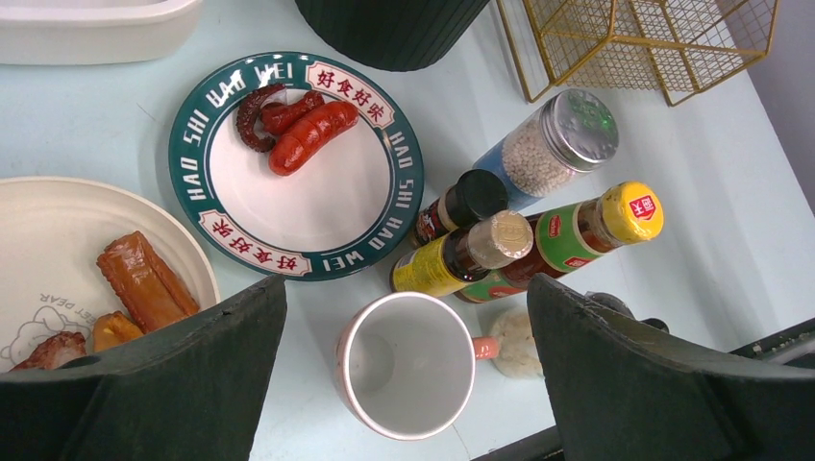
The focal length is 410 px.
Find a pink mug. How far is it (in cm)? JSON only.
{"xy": [408, 365], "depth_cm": 30.2}
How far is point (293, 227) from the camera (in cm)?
33.0
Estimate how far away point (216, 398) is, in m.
0.095
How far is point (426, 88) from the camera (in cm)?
42.6
